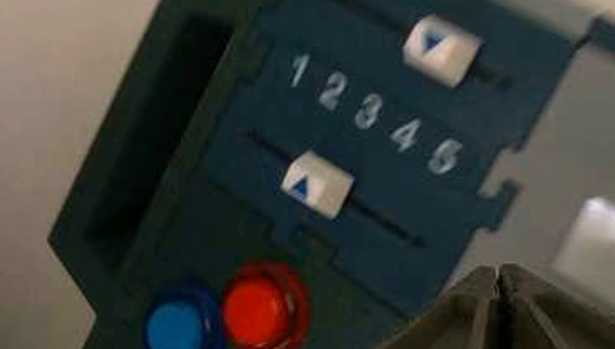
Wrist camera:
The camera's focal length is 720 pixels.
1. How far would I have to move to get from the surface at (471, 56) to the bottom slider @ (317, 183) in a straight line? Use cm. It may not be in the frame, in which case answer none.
6.1 centimetres
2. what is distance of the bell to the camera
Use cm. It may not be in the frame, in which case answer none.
none
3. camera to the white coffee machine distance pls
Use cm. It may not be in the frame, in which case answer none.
none
